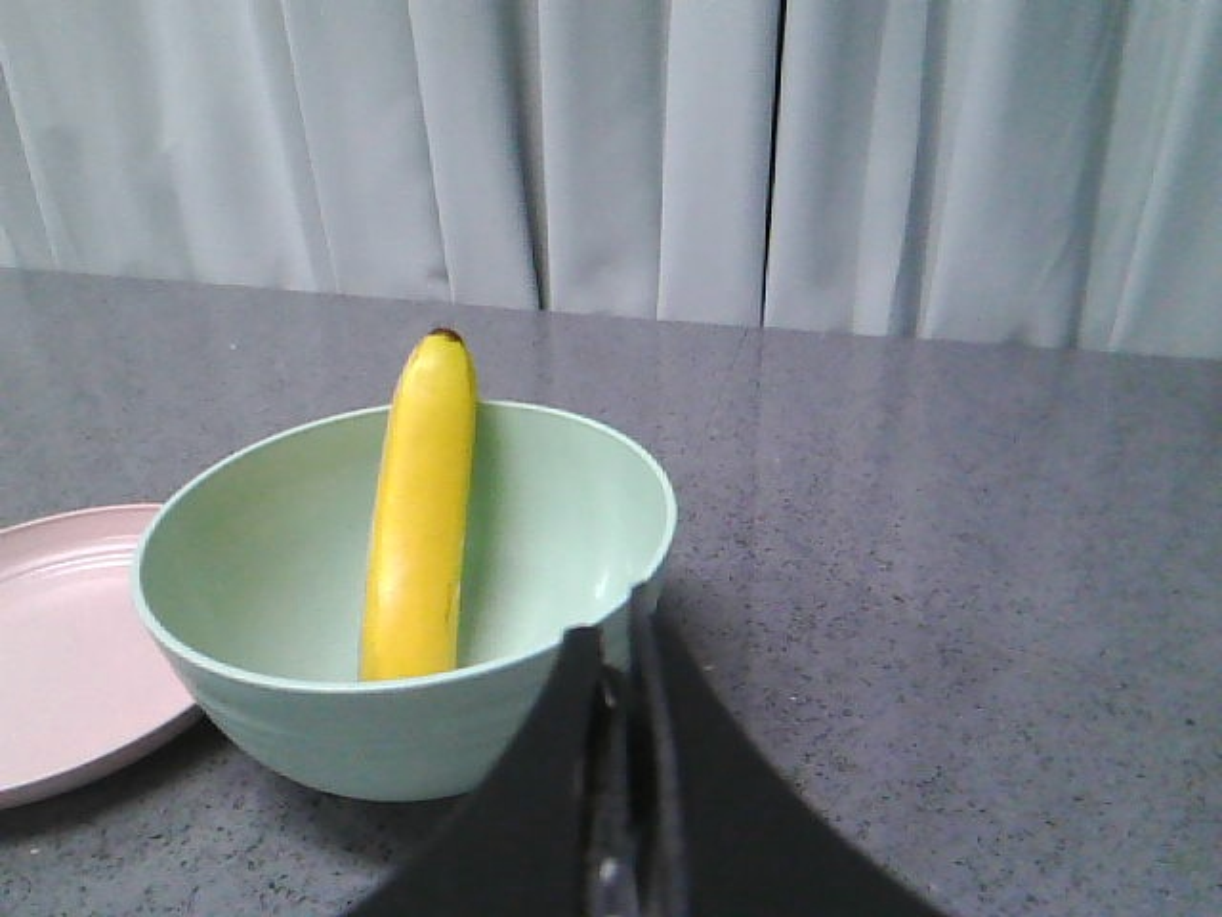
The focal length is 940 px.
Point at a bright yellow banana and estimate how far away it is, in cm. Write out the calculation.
Pixel: (409, 629)
Opposite edges: (376, 501), (464, 509)
Size in the image = √((464 - 376)² + (509 - 501)²) = 88 px
True size ≈ 3.7 cm
Distance from the camera = focal length × true size / size in the image = 940 × 3.7 / 88 = 39.5 cm
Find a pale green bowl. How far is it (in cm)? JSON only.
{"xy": [249, 577], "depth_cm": 39.7}
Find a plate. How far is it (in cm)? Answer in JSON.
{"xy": [96, 698], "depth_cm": 40.6}
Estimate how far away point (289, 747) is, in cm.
29.2
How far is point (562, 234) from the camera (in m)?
0.808
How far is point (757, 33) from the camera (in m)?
0.692
